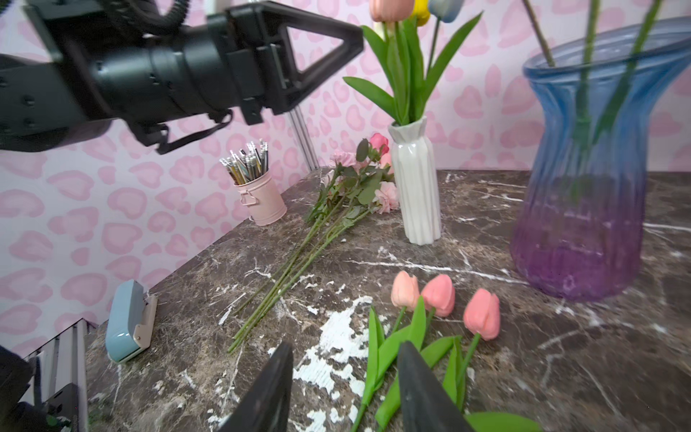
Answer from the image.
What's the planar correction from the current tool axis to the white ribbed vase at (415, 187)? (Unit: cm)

The in-plane displacement from the gripper axis to the white ribbed vase at (415, 187) amounts to 10.1 centimeters right and 3.2 centimeters down.

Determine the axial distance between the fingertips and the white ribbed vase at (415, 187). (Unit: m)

Around 0.265 meters to go.

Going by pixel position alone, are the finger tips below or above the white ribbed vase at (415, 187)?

The finger tips appear below the white ribbed vase at (415, 187) in the photo.

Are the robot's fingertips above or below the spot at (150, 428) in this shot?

In the shot, the robot's fingertips are above the spot at (150, 428).

